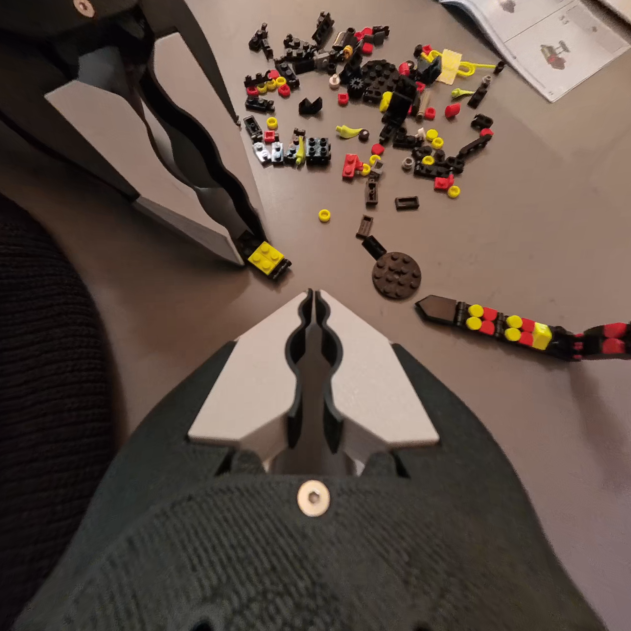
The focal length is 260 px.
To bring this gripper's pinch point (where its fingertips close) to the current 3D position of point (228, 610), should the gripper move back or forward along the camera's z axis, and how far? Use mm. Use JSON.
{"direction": "back", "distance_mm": 115}

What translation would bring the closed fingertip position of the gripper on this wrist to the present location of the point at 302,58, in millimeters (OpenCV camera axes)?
(-10, -189, 57)

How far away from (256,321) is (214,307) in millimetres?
28

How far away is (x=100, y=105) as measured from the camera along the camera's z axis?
0.107m

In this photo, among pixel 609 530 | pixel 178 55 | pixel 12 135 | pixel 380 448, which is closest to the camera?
pixel 380 448

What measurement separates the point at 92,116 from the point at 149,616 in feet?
0.506

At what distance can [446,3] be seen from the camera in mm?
230

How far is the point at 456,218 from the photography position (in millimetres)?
187

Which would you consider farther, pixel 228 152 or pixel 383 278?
pixel 383 278

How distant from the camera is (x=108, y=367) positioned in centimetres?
15.9

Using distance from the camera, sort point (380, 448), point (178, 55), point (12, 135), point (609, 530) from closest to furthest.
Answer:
point (380, 448), point (178, 55), point (609, 530), point (12, 135)

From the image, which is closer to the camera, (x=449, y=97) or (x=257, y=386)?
(x=257, y=386)

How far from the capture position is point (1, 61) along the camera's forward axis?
8.9cm

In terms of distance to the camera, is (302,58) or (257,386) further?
(302,58)

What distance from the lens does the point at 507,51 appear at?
0.715 ft

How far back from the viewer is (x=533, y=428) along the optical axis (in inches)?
6.22

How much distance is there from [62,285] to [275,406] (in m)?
0.165

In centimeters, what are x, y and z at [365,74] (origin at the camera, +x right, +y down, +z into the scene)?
(3.9, -19.0, 20.9)

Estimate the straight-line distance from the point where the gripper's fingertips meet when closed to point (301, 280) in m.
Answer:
0.025

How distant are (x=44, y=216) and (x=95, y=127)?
117 millimetres

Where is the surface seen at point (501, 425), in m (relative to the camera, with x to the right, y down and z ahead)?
(0.111, 0.066, 0.158)

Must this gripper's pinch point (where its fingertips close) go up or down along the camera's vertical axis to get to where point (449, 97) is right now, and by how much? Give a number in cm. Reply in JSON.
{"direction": "up", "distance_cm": 15.8}

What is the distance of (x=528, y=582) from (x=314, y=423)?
121mm

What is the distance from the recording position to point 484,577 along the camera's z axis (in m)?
0.041

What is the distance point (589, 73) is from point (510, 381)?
0.881 feet

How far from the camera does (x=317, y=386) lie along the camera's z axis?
6.28 inches

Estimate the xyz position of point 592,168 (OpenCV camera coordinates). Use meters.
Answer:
(0.208, -0.111, 0.199)
